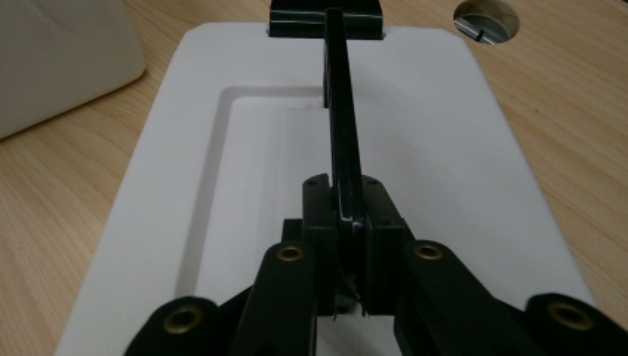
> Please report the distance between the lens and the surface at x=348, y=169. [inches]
3.5
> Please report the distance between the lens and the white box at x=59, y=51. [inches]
7.7
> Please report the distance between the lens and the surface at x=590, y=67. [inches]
8.9
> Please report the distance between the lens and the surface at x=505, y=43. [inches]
9.4
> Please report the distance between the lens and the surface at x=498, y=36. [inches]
10.0
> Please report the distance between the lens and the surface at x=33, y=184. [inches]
8.4
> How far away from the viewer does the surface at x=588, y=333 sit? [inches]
2.0
